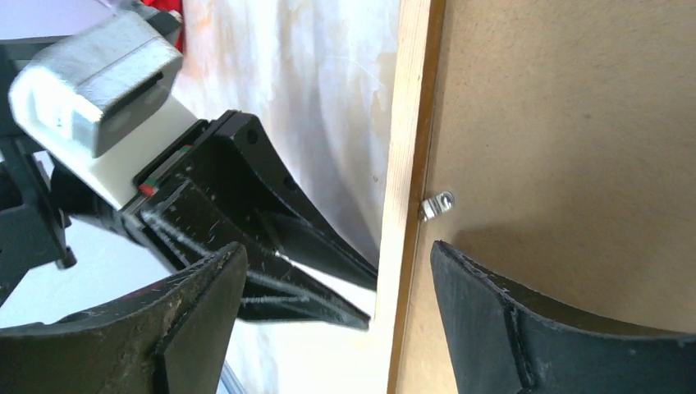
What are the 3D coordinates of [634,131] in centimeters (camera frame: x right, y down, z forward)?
(7.5, -1.8, 9.3)

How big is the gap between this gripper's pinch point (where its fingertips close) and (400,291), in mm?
45

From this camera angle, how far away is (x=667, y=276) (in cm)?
9.3

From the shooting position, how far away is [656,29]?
8.6cm

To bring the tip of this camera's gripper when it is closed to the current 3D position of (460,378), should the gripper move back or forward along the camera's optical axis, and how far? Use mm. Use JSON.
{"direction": "back", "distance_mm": 35}

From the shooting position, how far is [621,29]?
3.58 inches

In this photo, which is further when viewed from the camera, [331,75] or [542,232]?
[331,75]

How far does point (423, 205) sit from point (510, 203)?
1.54 inches

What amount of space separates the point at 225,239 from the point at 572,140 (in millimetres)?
142

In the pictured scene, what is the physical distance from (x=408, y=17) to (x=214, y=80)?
29.0 cm

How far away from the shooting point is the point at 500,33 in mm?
114

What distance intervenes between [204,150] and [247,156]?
2.0 centimetres

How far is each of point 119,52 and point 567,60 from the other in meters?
0.143

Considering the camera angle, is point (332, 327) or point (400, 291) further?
point (332, 327)

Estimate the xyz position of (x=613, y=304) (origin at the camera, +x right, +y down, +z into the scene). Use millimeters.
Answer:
(79, 31, 104)

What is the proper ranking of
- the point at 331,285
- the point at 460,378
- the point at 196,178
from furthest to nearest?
the point at 331,285 → the point at 196,178 → the point at 460,378

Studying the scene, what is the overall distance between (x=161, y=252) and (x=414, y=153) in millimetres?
128

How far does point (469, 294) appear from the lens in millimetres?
105

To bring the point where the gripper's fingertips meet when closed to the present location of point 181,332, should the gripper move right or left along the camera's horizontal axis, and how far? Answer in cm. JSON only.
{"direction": "left", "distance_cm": 3.8}

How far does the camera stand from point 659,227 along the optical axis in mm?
92

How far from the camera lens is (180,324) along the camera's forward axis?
0.088 metres

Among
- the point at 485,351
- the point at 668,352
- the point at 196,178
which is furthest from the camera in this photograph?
the point at 196,178

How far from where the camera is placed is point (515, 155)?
119 mm

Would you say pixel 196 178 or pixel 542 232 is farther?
pixel 196 178

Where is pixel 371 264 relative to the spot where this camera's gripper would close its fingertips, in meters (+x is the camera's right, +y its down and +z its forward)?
(0.018, 0.019, 0.065)

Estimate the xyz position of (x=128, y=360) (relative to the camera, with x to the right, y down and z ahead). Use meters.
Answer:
(-0.042, 0.031, 0.067)

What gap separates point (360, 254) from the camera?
20.2 centimetres
